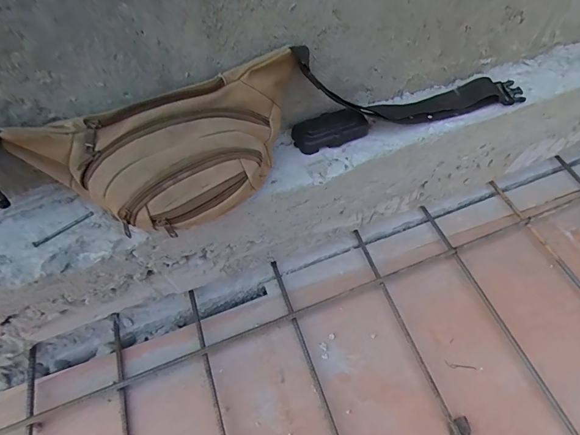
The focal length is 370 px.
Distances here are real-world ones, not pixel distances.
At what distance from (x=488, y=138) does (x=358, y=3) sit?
12.86 inches

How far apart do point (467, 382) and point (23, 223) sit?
68.2 cm

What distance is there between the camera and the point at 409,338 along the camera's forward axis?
0.63 m

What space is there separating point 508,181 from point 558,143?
0.374ft

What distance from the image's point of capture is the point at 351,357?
62.9 cm

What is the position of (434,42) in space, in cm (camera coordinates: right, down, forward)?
(20.2, -24.4, 51.1)

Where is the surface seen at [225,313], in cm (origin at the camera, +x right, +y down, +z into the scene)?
(-11.7, 17.6, 68.9)

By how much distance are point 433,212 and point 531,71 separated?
305 mm

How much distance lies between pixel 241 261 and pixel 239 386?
0.20m

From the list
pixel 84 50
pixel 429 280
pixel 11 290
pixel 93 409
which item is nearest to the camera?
pixel 84 50

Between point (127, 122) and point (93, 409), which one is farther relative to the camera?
point (93, 409)

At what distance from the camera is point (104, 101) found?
429 mm

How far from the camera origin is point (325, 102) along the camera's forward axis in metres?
0.53

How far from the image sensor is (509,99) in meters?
0.56

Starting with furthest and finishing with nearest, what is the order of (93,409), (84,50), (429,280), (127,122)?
(429,280)
(93,409)
(127,122)
(84,50)

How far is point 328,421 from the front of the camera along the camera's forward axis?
57.2cm

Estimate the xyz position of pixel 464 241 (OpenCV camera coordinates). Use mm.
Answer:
(338, 47, 706)

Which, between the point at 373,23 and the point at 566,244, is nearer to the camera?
the point at 373,23

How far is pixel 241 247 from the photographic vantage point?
580mm

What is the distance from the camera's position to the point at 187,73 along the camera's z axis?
42.5cm

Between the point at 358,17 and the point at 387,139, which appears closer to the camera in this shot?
the point at 358,17

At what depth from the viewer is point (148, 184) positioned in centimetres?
40.1

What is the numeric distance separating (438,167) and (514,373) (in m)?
0.36
